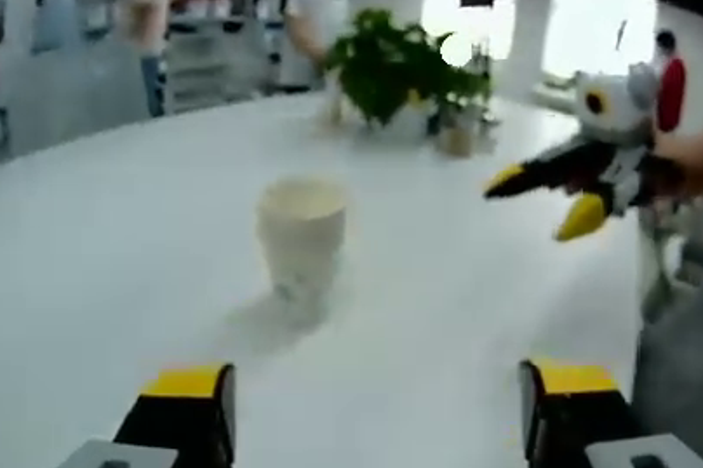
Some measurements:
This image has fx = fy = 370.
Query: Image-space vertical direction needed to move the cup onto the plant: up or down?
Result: up
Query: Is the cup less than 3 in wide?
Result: yes
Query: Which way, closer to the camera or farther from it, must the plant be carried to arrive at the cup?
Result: closer
